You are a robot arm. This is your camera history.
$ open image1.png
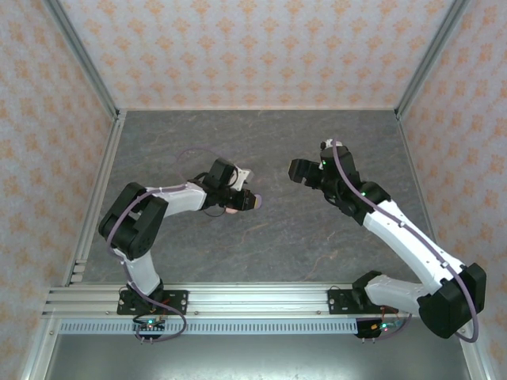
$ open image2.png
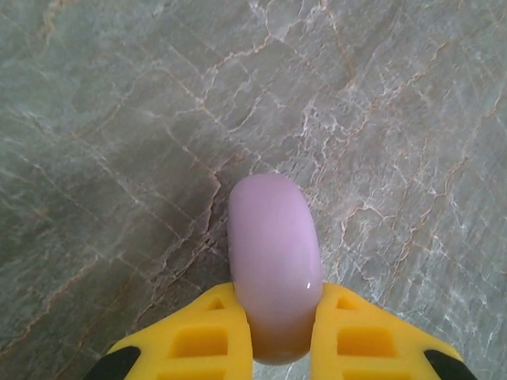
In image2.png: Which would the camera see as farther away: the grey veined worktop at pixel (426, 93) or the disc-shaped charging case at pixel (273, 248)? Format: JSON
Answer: {"value": "grey veined worktop"}
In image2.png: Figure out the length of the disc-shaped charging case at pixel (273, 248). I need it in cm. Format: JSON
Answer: {"value_cm": 4.5}
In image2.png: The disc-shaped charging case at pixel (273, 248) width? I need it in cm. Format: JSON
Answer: {"value_cm": 2.0}
